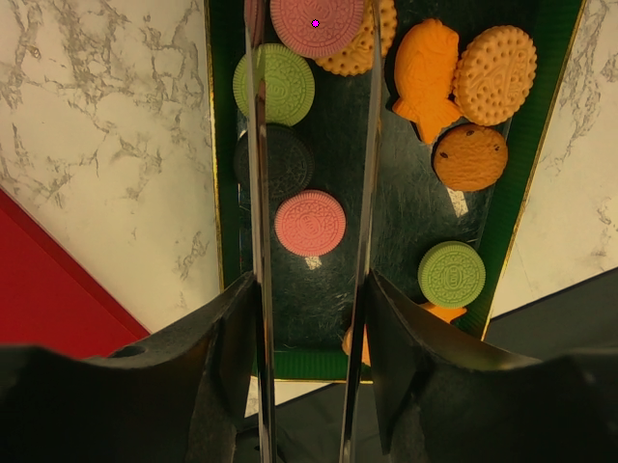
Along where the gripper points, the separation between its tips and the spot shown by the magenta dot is 11.2 centimeters.
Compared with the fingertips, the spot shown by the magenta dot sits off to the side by 0.2 centimeters to the right.
